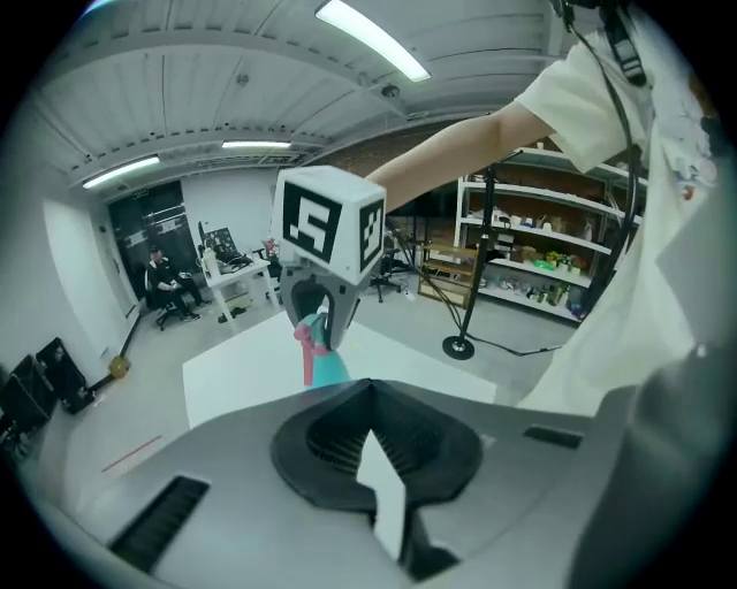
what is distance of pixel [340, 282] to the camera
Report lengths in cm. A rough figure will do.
Approximately 14 cm.

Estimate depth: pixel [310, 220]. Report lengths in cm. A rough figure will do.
Estimated at 10 cm.

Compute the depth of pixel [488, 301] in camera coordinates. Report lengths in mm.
Roughly 2255 mm from the viewpoint.

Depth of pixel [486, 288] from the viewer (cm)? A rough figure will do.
The camera is 226 cm from pixel [486, 288].

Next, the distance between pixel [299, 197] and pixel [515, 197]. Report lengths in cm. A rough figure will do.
My estimate is 300 cm.

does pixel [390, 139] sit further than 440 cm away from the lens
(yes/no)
No.

